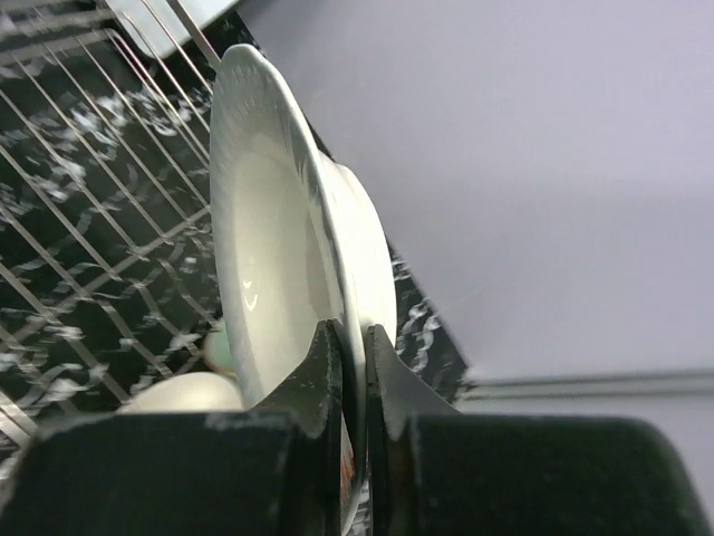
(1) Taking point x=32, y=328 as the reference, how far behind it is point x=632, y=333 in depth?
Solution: 224 millimetres.
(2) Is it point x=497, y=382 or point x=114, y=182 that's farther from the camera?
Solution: Point x=497, y=382.
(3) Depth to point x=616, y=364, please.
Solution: 624 millimetres.
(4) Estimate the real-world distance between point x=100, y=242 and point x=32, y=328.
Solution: 93 millimetres.
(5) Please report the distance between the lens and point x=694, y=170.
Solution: 436 millimetres.
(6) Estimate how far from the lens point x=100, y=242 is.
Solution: 407 millimetres.
